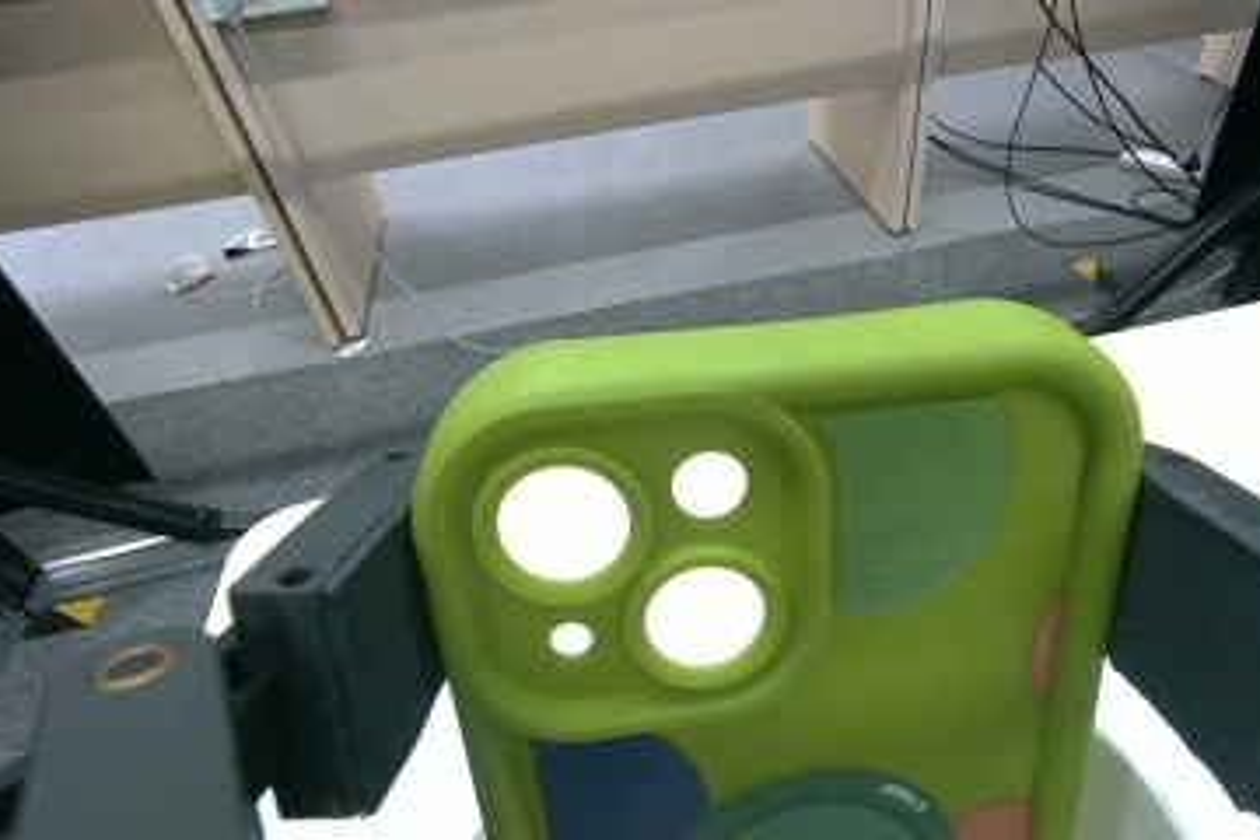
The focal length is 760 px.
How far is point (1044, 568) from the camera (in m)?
0.084
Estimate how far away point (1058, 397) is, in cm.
7.7
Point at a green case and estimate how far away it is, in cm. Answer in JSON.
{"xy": [768, 526], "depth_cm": 8.0}
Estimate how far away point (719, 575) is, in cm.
8.2
